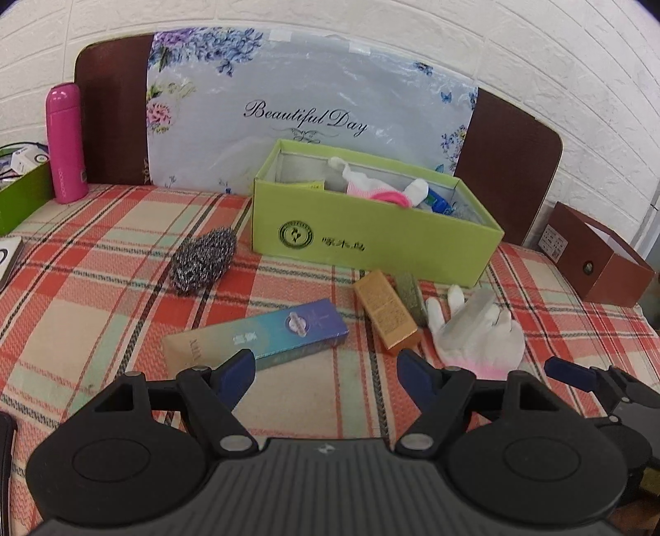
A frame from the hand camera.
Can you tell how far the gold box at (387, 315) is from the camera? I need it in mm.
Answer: roughly 261 mm
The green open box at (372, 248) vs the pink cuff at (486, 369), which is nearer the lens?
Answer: the pink cuff
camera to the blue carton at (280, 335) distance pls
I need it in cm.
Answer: roughly 23.0 cm
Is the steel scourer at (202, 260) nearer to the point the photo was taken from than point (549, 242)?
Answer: yes
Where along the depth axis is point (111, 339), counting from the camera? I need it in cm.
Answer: roughly 21.0 cm
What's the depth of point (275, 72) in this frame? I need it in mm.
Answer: roughly 340 mm
